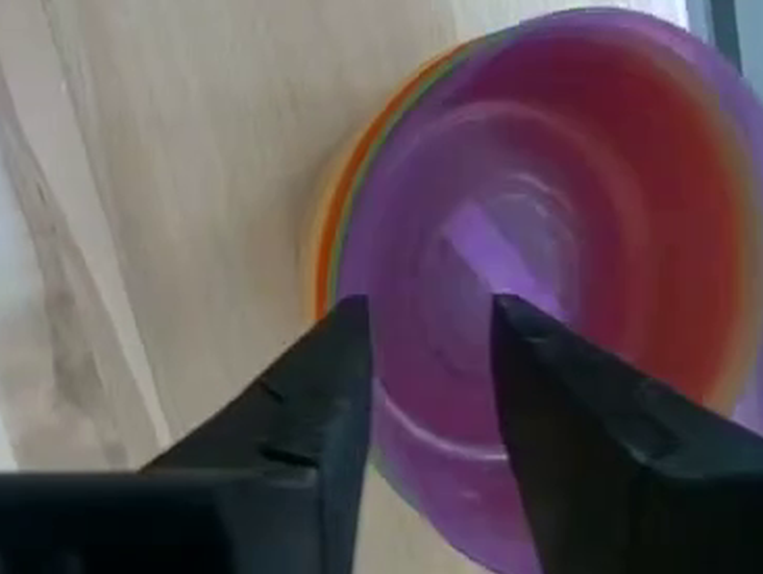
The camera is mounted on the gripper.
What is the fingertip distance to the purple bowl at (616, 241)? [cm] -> 10.0 cm
